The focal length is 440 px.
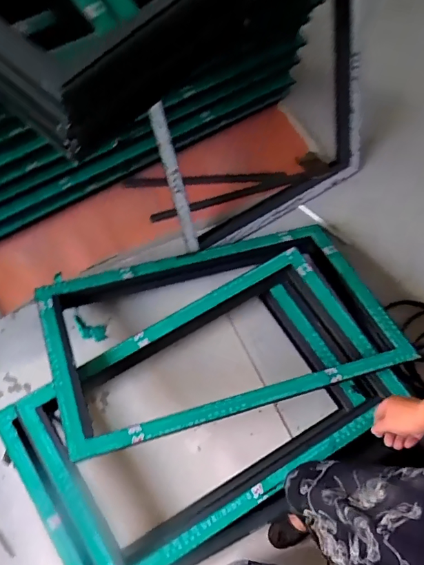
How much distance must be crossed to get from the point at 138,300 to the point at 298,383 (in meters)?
0.62

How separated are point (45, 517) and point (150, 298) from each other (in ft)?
2.54

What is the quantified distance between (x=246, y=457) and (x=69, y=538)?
0.58 m

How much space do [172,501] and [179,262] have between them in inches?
30.61

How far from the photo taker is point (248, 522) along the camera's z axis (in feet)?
3.86

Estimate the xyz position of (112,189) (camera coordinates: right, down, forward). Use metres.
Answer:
(-0.355, -0.317, 1.583)

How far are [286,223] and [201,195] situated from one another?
331 millimetres

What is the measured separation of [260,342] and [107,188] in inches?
29.71

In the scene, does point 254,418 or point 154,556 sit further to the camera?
point 254,418

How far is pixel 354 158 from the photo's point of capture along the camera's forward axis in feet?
5.82

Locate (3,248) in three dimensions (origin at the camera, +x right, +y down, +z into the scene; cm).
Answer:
(-70.7, -11.2, 145.8)

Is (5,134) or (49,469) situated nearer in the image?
(49,469)

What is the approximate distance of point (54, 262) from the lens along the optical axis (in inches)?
58.60

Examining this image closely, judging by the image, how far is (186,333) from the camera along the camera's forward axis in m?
1.44

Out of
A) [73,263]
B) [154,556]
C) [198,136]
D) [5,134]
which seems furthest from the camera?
[198,136]

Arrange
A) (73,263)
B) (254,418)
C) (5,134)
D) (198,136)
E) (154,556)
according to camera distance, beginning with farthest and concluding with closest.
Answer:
(198,136) → (73,263) → (254,418) → (5,134) → (154,556)

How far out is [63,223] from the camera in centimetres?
150.6

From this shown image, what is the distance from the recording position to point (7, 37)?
28.57 inches

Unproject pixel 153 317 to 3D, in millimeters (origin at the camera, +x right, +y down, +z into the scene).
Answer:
(-215, 131, 1579)

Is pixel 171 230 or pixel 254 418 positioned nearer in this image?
pixel 254 418

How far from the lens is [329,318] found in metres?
1.43

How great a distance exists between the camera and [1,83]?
754 mm

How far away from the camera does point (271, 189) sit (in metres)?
1.76
